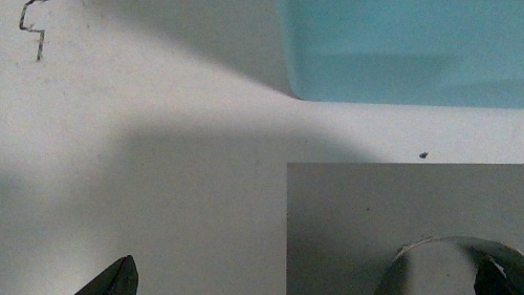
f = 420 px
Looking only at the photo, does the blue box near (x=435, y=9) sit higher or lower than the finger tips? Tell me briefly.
The blue box near (x=435, y=9) is higher in the photo.
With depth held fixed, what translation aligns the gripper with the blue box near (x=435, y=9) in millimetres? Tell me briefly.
44 mm right and 49 mm up.
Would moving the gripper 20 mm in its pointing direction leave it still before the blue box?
Yep.
